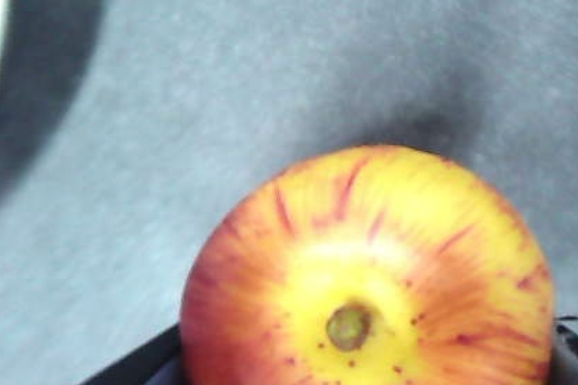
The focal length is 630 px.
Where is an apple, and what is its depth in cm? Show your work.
Position in the image: (369, 302)
Endpoints: (183, 350), (552, 317)
Span in the image = sqrt((552 - 183)**2 + (350 - 317)**2) = 370 px
Physical span ~ 6.8 cm
Depth = focal length * physical span / span in the image = 630 * 6.8 / 370 = 11.6 cm
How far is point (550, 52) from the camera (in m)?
0.17
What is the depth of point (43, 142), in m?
0.17
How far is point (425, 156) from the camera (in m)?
0.12
